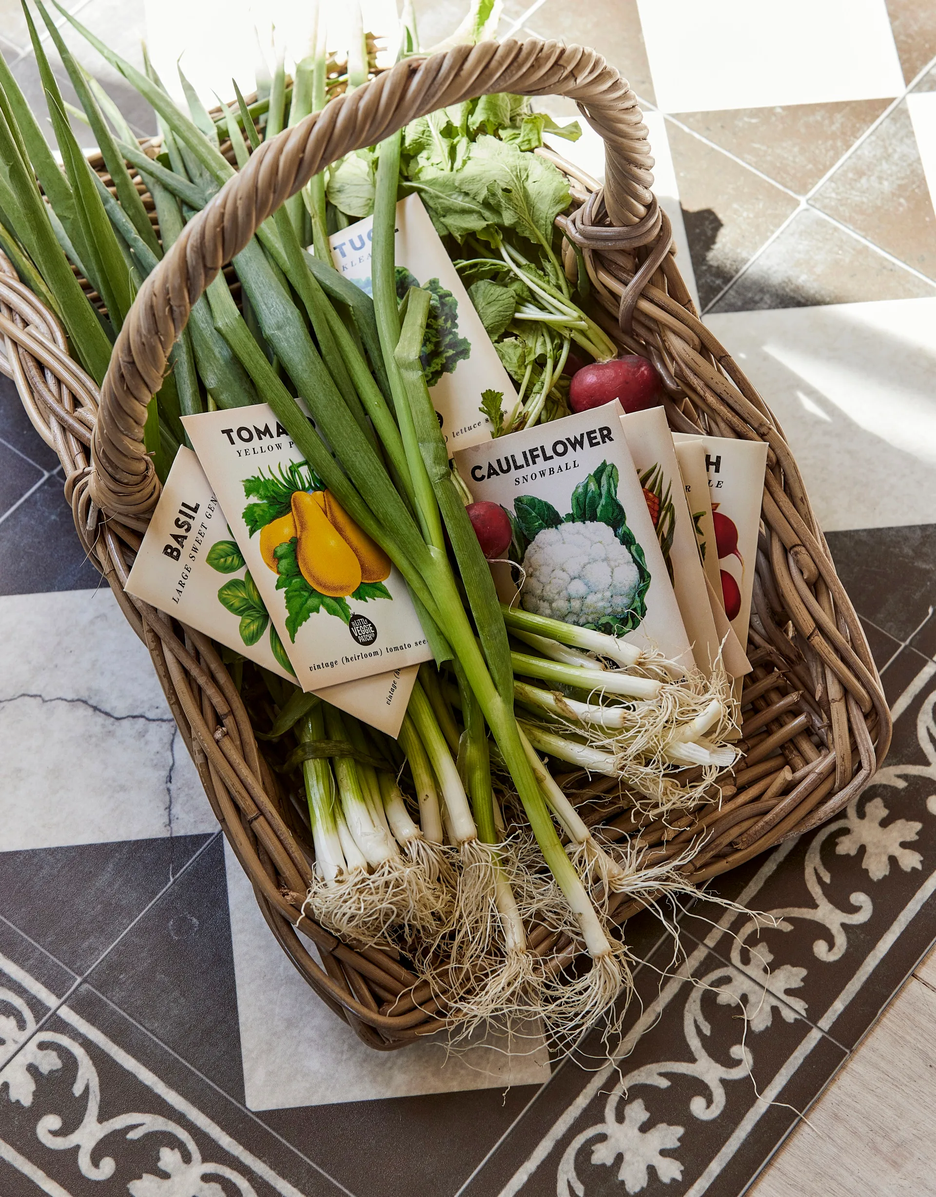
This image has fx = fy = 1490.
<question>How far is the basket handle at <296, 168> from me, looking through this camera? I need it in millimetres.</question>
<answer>505 millimetres</answer>
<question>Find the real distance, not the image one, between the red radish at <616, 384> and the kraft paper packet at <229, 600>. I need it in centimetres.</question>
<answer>19.4 centimetres</answer>
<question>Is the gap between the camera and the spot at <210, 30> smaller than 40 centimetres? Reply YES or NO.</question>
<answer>NO</answer>
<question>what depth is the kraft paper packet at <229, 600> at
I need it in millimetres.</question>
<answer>593 millimetres</answer>
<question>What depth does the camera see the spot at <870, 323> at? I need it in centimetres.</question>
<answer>78.7 centimetres</answer>
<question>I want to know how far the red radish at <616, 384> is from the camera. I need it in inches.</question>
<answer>25.5 inches</answer>
